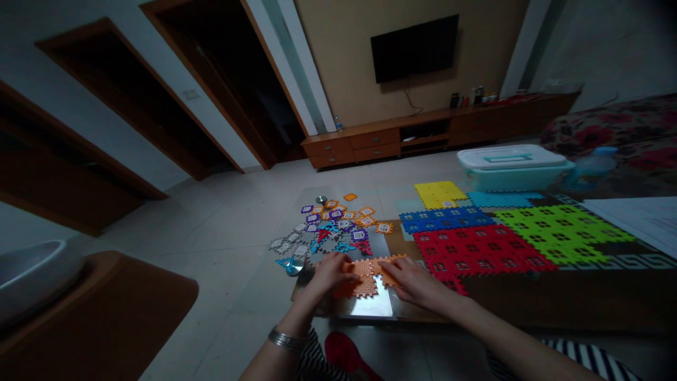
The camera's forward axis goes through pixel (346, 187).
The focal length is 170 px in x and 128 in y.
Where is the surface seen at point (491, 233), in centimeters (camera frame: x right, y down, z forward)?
(38.4, 16.1, 44.4)

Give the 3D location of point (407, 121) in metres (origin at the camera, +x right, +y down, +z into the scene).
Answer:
(0.735, -1.056, 2.036)

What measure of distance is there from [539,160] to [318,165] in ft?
5.705

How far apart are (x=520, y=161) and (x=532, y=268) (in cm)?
42.1

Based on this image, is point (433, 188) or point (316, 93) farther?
point (316, 93)

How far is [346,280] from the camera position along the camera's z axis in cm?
35.0

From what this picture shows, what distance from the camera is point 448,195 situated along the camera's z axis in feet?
2.016

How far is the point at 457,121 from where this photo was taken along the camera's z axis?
1.540 meters

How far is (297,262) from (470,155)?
2.537 feet

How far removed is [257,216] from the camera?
1.558 metres

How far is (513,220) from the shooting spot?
1.541ft

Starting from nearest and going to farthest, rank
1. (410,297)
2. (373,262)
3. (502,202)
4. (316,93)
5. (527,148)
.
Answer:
(410,297), (373,262), (502,202), (527,148), (316,93)

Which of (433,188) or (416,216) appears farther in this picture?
(433,188)

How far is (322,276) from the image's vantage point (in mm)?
329

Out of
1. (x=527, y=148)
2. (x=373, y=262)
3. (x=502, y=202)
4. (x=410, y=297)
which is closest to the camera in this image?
(x=410, y=297)

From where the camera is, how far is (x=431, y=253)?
16.63 inches

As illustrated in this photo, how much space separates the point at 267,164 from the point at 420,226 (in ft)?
8.773

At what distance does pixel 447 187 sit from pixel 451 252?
0.349 meters

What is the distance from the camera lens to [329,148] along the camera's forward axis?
1820 millimetres

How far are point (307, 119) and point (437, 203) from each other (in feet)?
6.162

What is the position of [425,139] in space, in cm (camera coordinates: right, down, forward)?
(83.1, -67.6, 177.0)

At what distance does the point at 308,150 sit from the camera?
1.788 meters

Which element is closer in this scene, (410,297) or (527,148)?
(410,297)
